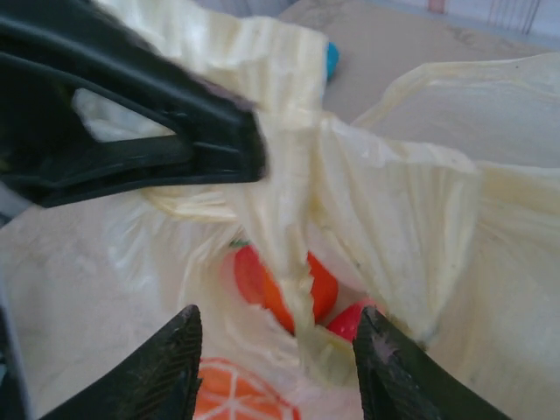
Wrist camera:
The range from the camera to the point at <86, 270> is 43.9 centimetres.
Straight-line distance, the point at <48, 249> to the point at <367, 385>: 52.9 centimetres.
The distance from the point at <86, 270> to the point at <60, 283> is 3.8 centimetres.
